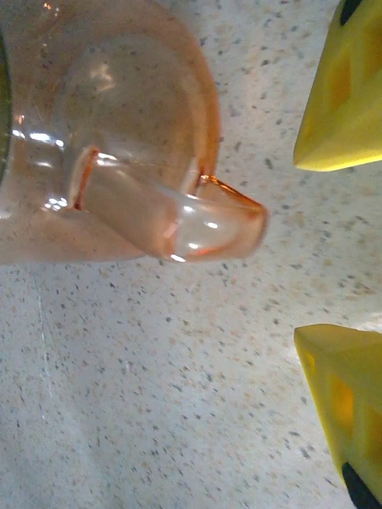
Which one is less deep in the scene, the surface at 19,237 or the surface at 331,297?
surface at 331,297
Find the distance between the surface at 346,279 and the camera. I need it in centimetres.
11.7
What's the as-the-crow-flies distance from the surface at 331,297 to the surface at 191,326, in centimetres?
6.5
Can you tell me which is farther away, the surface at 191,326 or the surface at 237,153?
surface at 191,326
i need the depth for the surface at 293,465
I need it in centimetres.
14.4
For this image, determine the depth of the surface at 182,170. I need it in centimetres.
13.1
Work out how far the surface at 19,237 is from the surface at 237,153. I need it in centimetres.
13.8
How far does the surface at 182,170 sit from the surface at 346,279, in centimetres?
7.9
